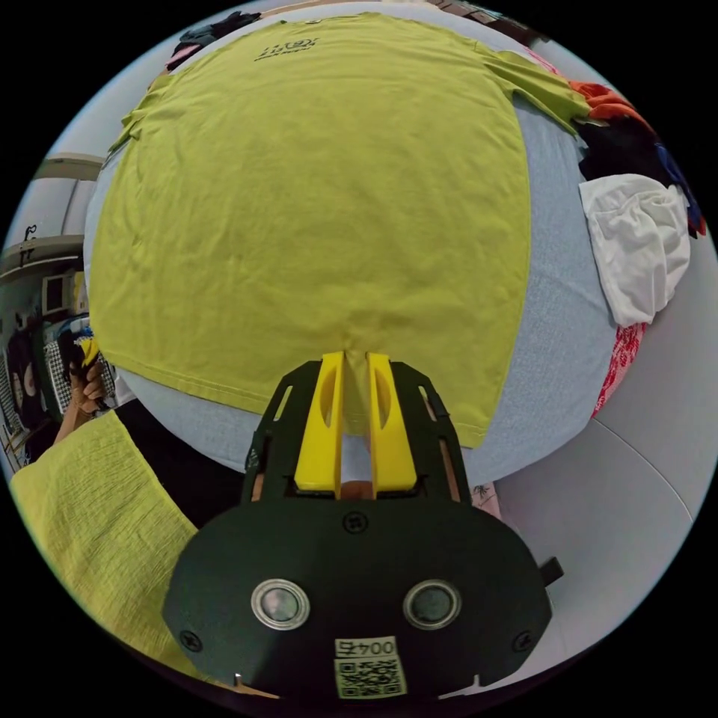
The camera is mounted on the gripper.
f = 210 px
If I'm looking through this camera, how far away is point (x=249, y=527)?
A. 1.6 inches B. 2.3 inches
A

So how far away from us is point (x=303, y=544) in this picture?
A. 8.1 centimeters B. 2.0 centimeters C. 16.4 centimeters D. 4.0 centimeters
D

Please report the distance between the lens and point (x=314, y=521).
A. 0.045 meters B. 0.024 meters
A

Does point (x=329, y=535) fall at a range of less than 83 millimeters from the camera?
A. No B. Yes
B

